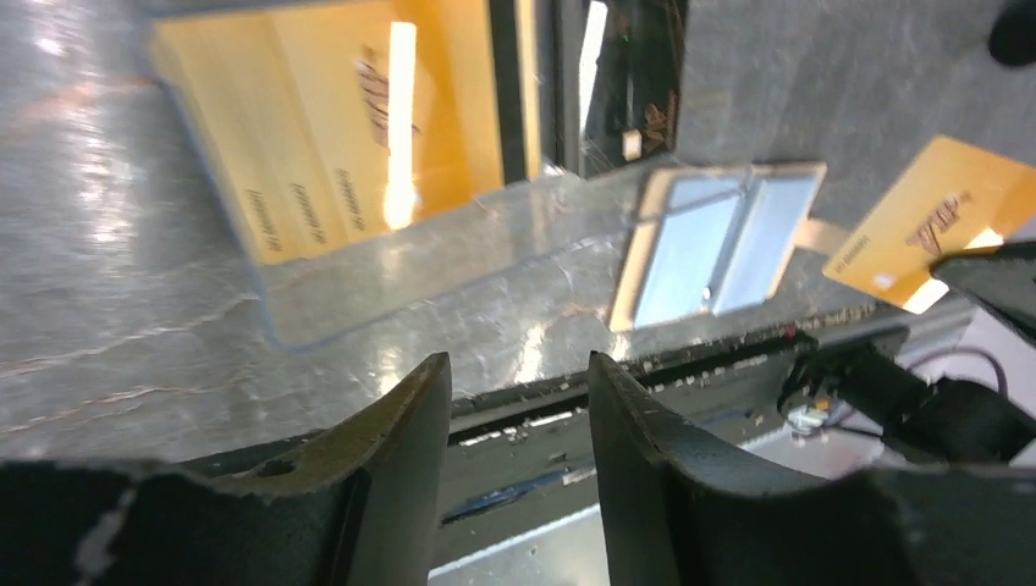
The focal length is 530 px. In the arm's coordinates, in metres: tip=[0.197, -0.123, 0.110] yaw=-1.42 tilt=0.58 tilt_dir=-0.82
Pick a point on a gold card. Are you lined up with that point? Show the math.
Gold card: at (958, 202)
Where the gripper would land: (403, 223)
Offset right in the picture ≈ 0.220 m
Offset up in the picture ≈ 0.006 m
Picture right, in the arm's axes = (cos(yaw), sin(yaw)) = (cos(-1.42), sin(-1.42)) = (0.150, -0.989)
Picture up, in the arm's axes = (-sin(yaw), cos(yaw)) = (0.989, 0.150)
Move = offset right * picture right + offset up * picture up = 0.220 * (0.150, -0.989) + 0.006 * (0.989, 0.150) = (0.039, -0.217) m
Goal = tip + move = (0.197, -0.123) + (0.039, -0.217) = (0.236, -0.340) m
Length of the move = sqrt(0.039^2 + (-0.217)^2) = 0.220 m
Lined up (within 0.02 m)? 0.220 >= 0.02, so no
